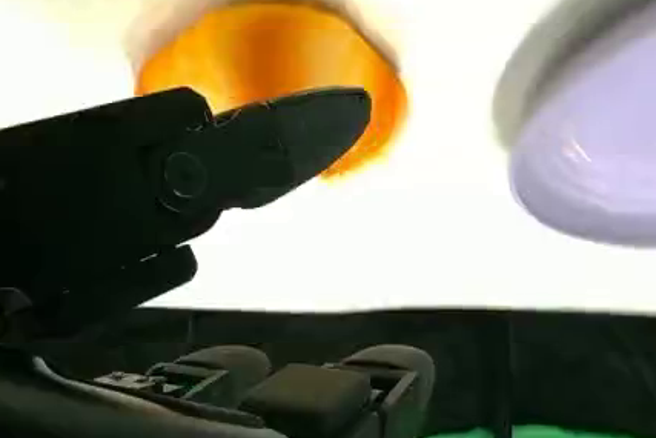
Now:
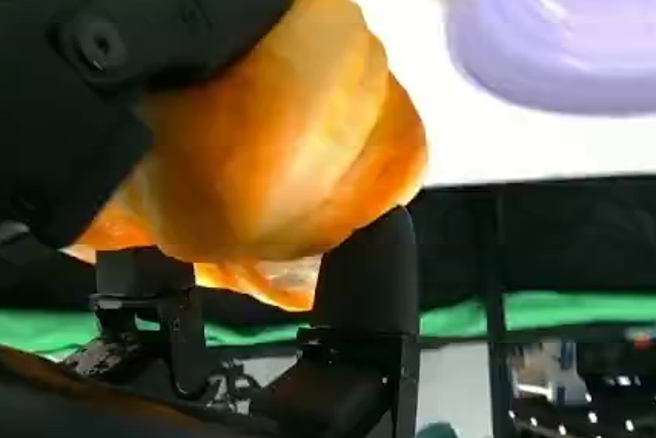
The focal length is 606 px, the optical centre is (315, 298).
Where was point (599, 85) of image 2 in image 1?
[614, 222]
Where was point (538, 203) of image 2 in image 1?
[548, 345]
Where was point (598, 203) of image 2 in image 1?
[603, 351]
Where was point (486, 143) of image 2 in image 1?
[515, 270]
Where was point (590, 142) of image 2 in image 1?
[602, 278]
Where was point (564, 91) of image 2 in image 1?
[588, 223]
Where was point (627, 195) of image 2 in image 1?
[630, 346]
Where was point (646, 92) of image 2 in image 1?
[650, 232]
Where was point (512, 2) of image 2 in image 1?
[556, 152]
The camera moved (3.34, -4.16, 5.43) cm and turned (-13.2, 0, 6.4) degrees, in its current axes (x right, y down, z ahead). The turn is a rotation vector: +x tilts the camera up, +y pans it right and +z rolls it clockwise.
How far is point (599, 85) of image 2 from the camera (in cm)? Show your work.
Same point in image 1: (614, 222)
Lens distortion: small
Corrected for the turn = (614, 222) rotated by (13.2, 0, -6.4) degrees = (614, 37)
Disparity in y = 37 − 85 = -48 px
Pixels from centre = 37 − 298 = -261 px
Depth = (focal length × move down − pixels from centre × move ahead) / disparity = (606 × (-4.16) − (-261) × 5.43) / (-48) = (-2520.96 − (-1417.23)) / (-48) = -1103.73 / (-48) = 23.0 cm
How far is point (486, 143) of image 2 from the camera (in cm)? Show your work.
Same point in image 1: (515, 270)
Lens distortion: small
Corrected for the turn = (515, 270) rotated by (13.2, 0, -6.4) degrees = (511, 103)
Disparity in y = 103 − 143 = -40 px
Pixels from centre = 103 − 298 = -195 px
Depth = (focal length × move down − pixels from centre × move ahead) / disparity = (606 × (-4.16) − (-195) × 5.43) / (-40) = (-2520.96 − (-1058.85)) / (-40) = -1462.11 / (-40) = 36.6 cm
